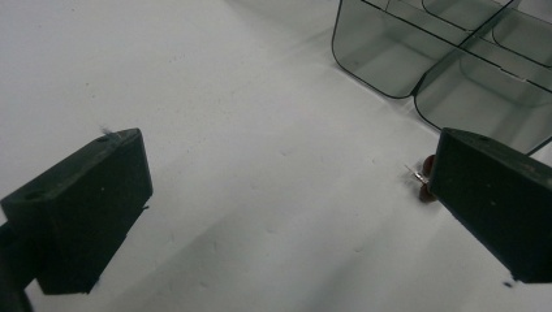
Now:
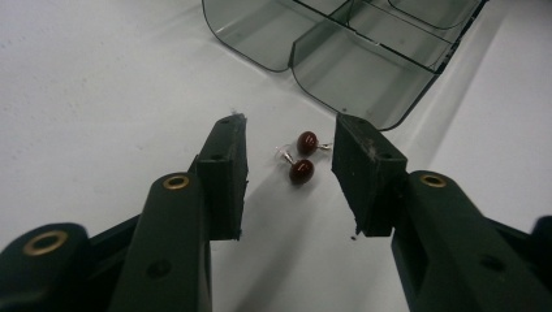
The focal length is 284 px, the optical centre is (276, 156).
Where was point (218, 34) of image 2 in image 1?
[339, 60]
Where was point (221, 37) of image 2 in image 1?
[342, 63]
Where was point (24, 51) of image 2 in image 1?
[185, 66]
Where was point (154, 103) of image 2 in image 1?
[291, 117]
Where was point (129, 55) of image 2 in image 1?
[266, 74]
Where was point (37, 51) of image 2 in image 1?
[194, 66]
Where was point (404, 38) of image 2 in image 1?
[512, 74]
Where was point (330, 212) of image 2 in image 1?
[459, 231]
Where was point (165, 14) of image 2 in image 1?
[291, 41]
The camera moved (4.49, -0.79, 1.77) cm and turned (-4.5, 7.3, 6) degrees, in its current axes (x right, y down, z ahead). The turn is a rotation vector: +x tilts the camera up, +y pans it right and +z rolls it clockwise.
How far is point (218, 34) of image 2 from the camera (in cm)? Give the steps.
In image 1: (339, 60)
Lens distortion: small
Without the rotation = (339, 60) rotated by (4.5, -7.3, -6) degrees = (292, 32)
Disparity in x = 292 - 218 = 74 px
Pixels from centre = 292 - 276 = 16 px
Depth = (focal length * move right - pixels from centre * move ahead) / disparity = (284 * 4.49 - 16 * 1.77) / 74 = (1275.16 - 28.32) / 74 = 1246.84 / 74 = 16.8 cm
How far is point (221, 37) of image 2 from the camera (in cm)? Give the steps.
In image 1: (342, 63)
Lens distortion: small
Without the rotation = (342, 63) rotated by (4.5, -7.3, -6) degrees = (295, 35)
Disparity in x = 295 - 221 = 74 px
Pixels from centre = 295 - 276 = 19 px
Depth = (focal length * move right - pixels from centre * move ahead) / disparity = (284 * 4.49 - 19 * 1.77) / 74 = (1275.16 - 33.63) / 74 = 1241.53 / 74 = 16.8 cm
